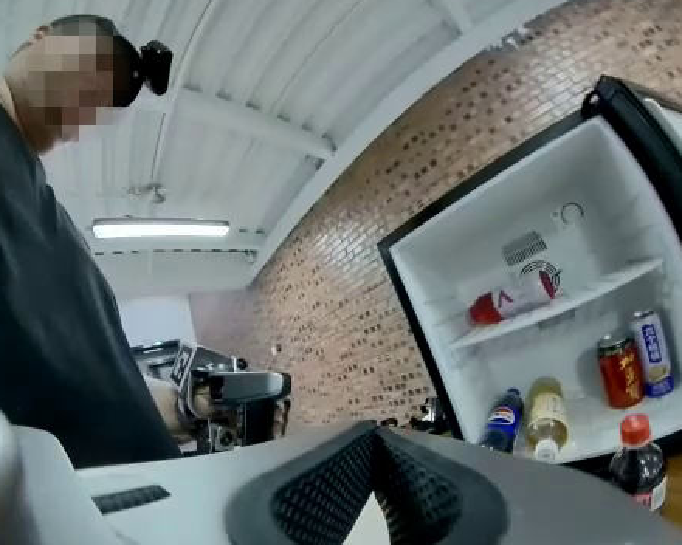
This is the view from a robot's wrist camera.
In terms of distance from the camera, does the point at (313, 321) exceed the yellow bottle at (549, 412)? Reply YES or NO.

YES

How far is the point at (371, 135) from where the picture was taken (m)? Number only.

1.855

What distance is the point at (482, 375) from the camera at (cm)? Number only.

43.5

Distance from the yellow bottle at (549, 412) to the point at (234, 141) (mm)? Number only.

2468

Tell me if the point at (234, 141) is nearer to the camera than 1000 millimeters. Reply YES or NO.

NO

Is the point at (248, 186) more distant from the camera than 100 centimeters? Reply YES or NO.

YES

